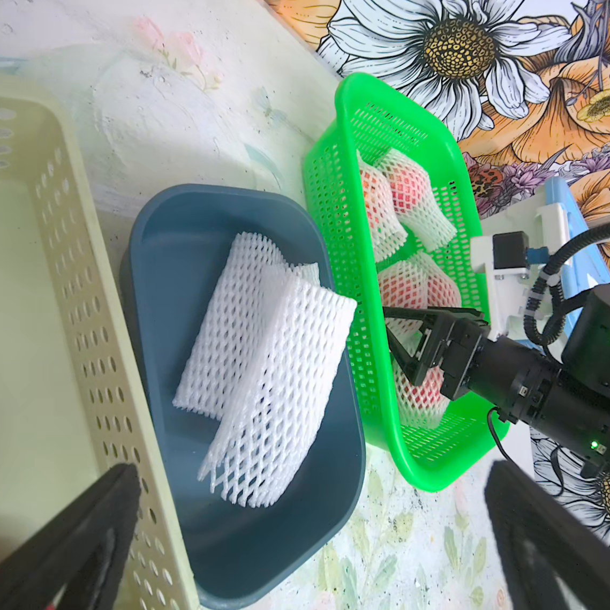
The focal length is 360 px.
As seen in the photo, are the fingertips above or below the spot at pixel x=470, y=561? above
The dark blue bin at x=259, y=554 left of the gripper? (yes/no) yes
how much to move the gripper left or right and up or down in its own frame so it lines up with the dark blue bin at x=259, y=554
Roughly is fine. left: 4 cm, down: 18 cm
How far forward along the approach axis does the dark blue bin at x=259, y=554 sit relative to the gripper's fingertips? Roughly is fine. 8 cm
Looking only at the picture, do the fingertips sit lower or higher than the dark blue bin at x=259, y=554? higher
